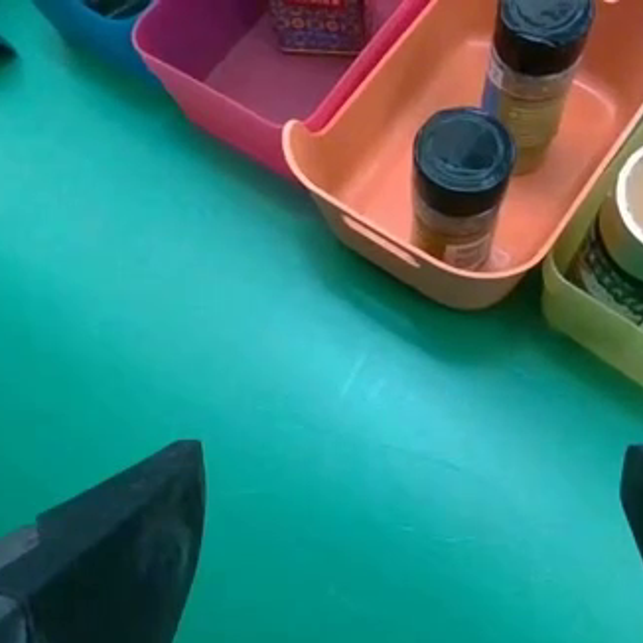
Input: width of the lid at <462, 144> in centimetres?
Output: 4.2 cm
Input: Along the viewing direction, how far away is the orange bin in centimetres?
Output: 37.0 cm
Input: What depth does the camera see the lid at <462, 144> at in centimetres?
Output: 27.4 cm
